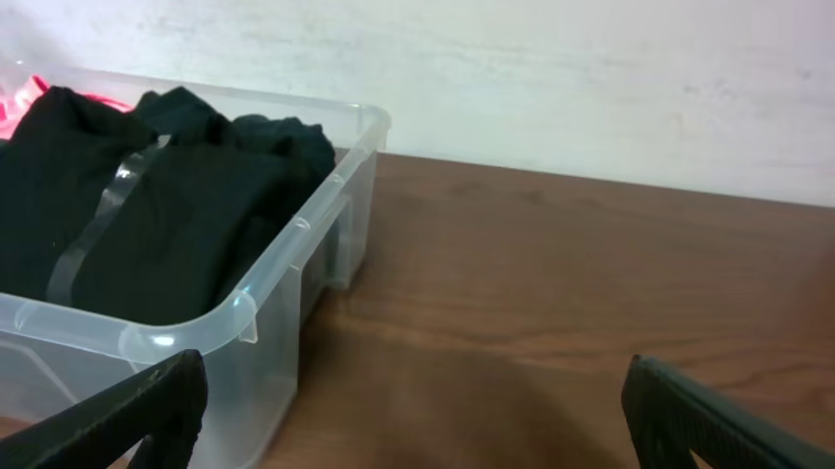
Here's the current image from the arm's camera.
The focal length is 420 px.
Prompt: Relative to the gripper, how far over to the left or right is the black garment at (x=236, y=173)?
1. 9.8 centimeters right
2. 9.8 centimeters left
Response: 2

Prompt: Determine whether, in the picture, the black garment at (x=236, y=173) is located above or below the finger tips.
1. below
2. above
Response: 2

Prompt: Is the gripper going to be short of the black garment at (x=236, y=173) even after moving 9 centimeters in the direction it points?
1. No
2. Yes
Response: 2

